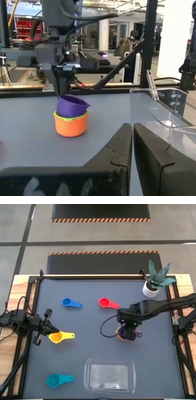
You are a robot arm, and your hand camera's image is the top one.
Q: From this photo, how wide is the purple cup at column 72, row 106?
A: Around 0.069 m.
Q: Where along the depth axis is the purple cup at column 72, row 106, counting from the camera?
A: Around 0.408 m.
